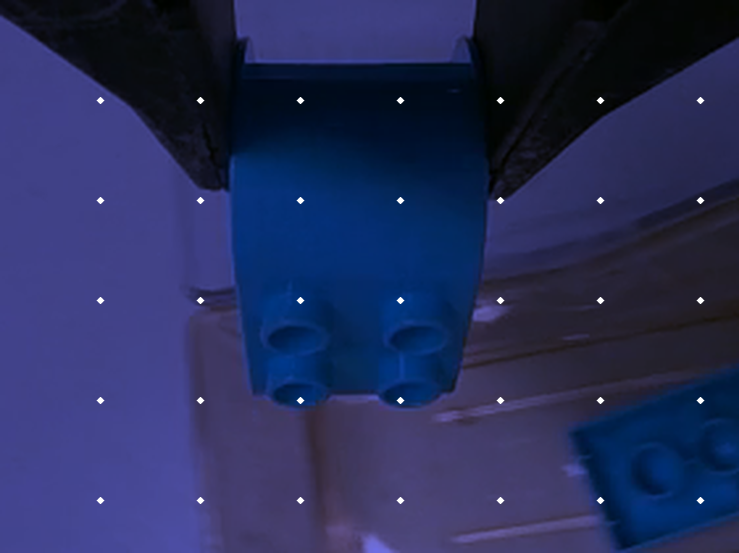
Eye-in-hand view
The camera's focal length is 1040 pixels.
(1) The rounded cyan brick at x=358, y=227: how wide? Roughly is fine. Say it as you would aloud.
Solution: three centimetres
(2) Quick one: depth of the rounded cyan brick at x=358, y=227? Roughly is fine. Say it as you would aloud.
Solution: thirteen centimetres
